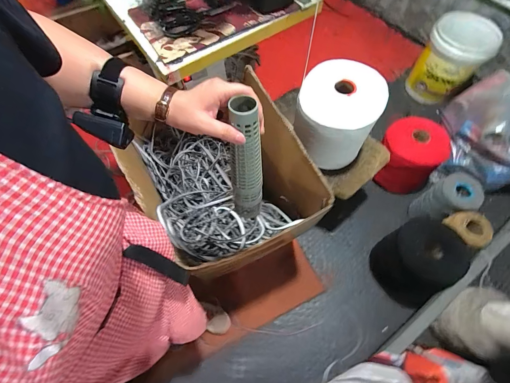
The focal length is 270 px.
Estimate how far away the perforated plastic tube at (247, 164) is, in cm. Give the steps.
Endpoints: (243, 95), (248, 218)
Real span: about 19.6 cm
Span in pixels = sqrt((248 - 243)^2 + (218 - 95)^2) = 123 px
Distance from the camera = focal length * real span / span in pixels = 270 * 19.6 / 123 = 43.0 cm
